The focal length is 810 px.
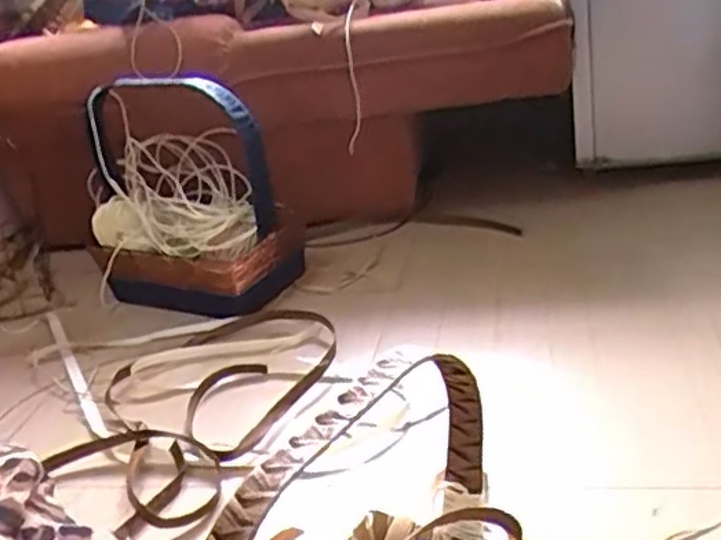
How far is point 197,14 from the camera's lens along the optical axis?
1.735m

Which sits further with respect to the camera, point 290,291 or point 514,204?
point 514,204

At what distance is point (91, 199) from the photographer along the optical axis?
70.22 inches

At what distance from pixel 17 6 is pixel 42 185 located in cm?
91.0

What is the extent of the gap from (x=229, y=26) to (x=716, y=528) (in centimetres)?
137.1

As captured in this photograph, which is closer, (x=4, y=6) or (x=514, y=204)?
(x=514, y=204)

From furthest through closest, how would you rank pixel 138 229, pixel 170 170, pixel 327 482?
pixel 170 170 → pixel 138 229 → pixel 327 482

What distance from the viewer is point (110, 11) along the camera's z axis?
76.19 inches

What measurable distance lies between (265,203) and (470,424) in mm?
1099

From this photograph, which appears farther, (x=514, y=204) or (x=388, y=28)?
(x=514, y=204)

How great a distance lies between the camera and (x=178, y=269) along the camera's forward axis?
1.677 m

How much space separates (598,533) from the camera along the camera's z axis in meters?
1.067

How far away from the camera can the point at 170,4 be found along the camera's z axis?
1.784 m

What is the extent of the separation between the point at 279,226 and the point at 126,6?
63.7cm

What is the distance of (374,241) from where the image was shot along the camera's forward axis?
1863 millimetres

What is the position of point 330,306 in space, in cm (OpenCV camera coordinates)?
(-6.3, 7.7, 169.8)

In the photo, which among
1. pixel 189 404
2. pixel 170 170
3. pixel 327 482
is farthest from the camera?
pixel 170 170

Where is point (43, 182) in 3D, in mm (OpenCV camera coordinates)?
(-701, -194, 1818)

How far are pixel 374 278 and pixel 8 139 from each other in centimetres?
85.8

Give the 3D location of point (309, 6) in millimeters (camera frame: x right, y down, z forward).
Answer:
(-113, -587, 1797)

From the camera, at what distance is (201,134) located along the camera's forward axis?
5.994 ft

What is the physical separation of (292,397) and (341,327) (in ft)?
0.764

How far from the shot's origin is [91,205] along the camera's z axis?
1.784 m
